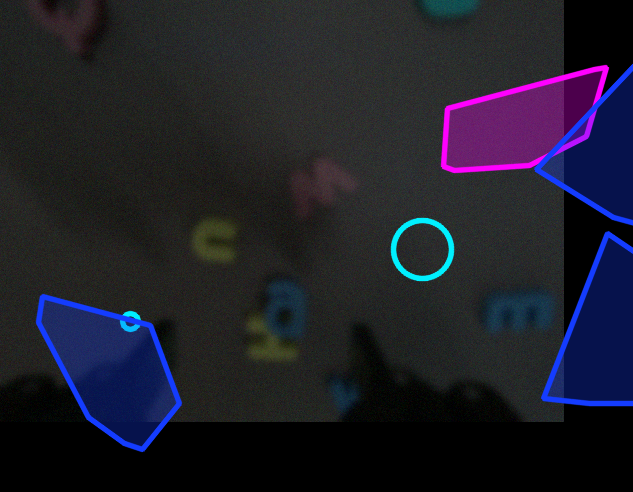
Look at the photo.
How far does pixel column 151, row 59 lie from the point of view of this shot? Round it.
0.17 m
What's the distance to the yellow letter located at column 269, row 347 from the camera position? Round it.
0.21 m
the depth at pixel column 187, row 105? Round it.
0.17 m
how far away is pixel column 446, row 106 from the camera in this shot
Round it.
0.17 m
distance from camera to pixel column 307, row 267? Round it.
0.20 m
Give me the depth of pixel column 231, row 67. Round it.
0.17 m
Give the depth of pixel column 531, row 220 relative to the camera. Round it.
0.19 m
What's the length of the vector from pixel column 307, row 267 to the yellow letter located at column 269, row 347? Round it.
0.06 m
